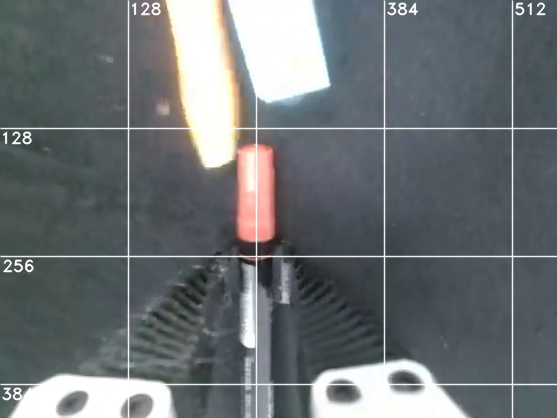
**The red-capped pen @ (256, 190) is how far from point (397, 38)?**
55 millimetres

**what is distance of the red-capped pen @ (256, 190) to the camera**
105 millimetres

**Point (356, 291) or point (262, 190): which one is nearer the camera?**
point (262, 190)

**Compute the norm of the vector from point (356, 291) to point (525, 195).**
60 millimetres

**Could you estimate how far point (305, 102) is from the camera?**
109 millimetres

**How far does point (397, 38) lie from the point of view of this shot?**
105 millimetres

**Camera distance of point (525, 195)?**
122 millimetres

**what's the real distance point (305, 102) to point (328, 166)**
19 millimetres

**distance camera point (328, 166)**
115 millimetres

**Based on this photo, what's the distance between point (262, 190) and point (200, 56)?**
37 millimetres

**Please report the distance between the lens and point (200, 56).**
99 millimetres

